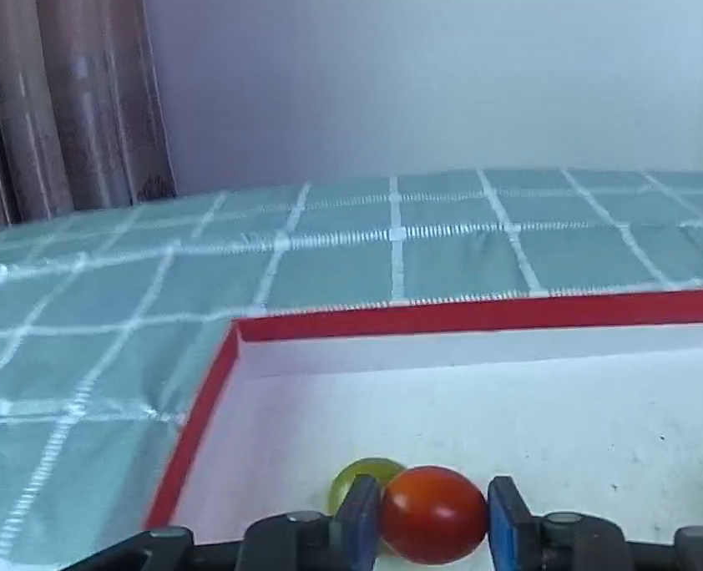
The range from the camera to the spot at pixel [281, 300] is 0.407 meters.
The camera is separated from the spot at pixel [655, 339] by 0.298 meters.
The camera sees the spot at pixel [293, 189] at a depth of 0.635 meters.
